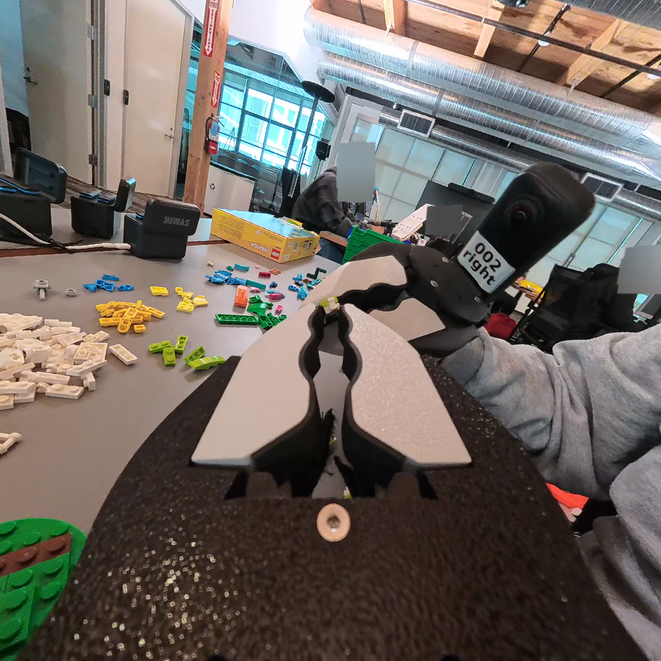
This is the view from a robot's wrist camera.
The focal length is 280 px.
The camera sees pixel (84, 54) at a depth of 3.08 meters.
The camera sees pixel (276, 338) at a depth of 0.10 meters.
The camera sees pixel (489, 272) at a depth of 0.20 meters.
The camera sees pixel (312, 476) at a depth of 0.19 meters.
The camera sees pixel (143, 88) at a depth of 3.63 meters.
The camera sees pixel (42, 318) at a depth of 0.23 meters.
